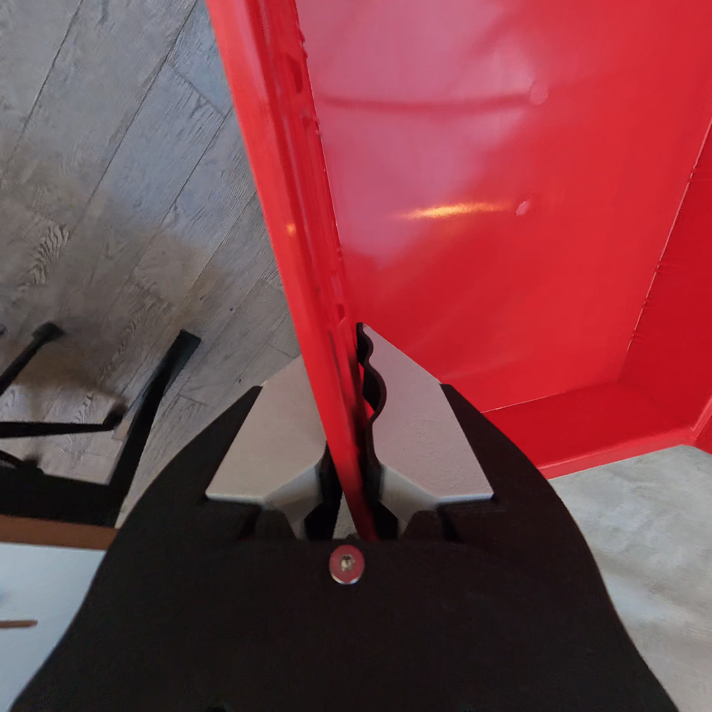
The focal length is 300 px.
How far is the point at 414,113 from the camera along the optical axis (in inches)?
5.14

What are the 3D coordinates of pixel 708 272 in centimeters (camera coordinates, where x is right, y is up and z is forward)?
(18.5, 4.4, 15.6)

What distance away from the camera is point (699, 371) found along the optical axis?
0.17 metres

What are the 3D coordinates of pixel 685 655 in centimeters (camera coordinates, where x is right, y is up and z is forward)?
(45.5, -41.3, 41.2)

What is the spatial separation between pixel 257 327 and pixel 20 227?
699 millimetres

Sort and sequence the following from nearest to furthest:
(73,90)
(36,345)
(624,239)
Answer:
(624,239) < (73,90) < (36,345)

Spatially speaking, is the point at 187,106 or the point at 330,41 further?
the point at 187,106

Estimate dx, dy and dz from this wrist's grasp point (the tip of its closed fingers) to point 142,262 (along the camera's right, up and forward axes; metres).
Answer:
(-0.694, 0.289, 0.820)

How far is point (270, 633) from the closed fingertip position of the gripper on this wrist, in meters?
0.12

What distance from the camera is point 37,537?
356 millimetres

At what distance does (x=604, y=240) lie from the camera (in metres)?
0.17

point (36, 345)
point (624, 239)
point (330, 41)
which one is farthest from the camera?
point (36, 345)

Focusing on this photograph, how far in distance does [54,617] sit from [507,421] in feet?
2.14

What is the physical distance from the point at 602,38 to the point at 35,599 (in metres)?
0.74

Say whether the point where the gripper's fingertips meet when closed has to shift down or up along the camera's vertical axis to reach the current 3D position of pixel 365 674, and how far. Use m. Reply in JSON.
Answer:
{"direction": "down", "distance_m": 0.056}

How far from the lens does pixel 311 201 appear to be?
6.4 cm

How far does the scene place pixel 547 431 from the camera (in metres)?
0.19

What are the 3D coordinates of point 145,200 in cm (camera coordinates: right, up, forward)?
(-63.2, 46.8, 89.6)

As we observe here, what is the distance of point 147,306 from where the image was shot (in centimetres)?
104.0

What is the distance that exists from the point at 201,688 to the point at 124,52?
1199 mm

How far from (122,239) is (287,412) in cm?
115.8

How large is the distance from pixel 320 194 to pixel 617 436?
0.21 metres

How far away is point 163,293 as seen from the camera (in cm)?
103.6

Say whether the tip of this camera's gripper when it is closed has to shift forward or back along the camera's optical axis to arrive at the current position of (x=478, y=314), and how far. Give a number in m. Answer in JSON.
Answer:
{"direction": "forward", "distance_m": 0.022}

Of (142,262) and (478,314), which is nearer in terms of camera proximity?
(478,314)

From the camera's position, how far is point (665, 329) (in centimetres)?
18.0

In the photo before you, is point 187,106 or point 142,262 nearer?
point 187,106
